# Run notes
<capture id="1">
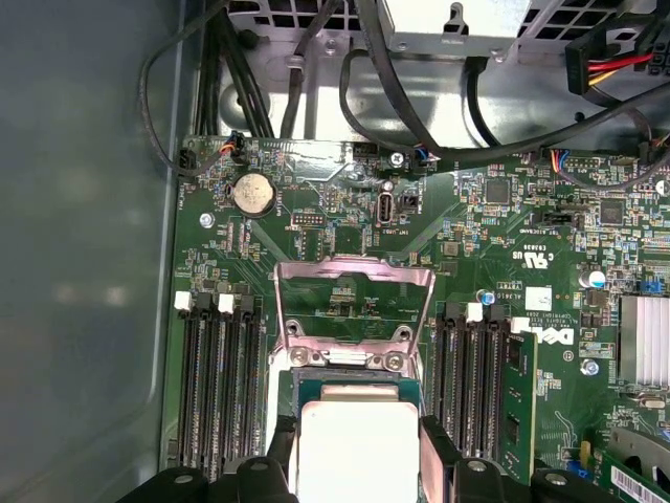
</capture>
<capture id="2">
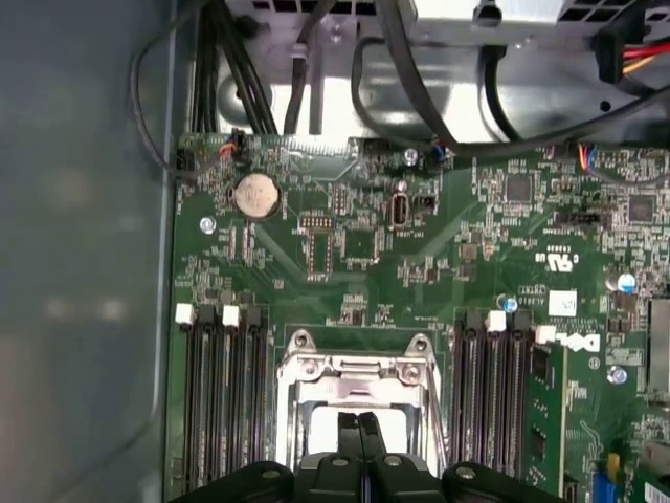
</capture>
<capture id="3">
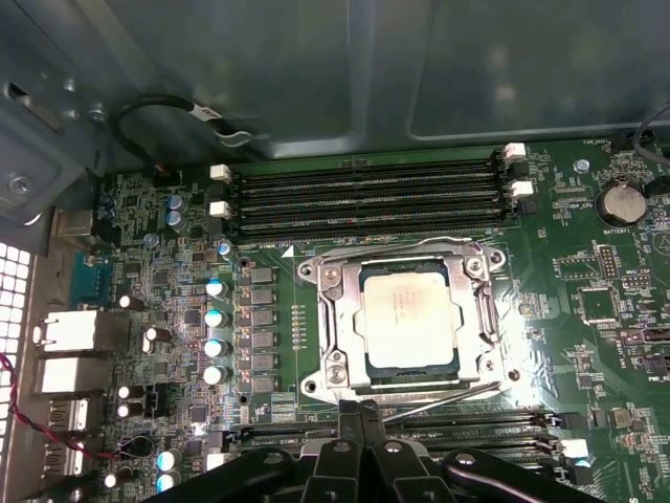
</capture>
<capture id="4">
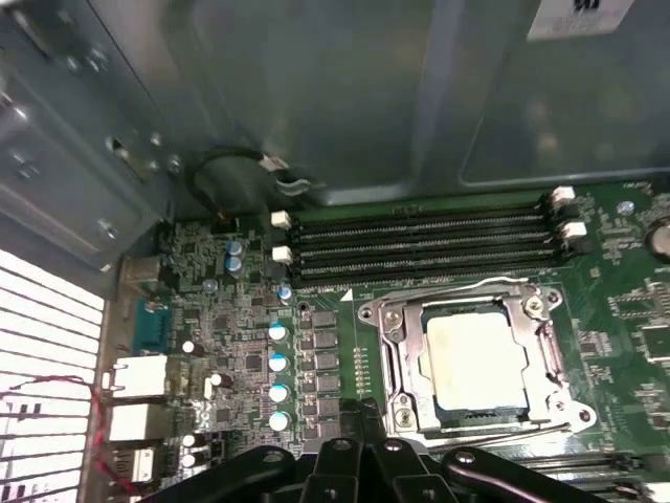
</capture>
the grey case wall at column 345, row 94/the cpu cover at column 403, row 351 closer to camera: The grey case wall
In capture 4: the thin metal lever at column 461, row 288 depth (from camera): 8 in
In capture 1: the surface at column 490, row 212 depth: 8 in
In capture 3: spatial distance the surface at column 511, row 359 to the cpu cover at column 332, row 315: 3 in
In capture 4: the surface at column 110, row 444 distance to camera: 7 in
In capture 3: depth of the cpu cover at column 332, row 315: 8 in
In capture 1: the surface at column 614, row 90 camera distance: 9 in
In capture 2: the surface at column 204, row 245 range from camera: 8 in
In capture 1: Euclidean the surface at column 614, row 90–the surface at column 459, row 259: 5 in
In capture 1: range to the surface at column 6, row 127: 4 in
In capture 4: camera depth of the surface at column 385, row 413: 8 in
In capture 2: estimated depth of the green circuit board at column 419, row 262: 8 in
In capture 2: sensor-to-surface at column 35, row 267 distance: 4 in
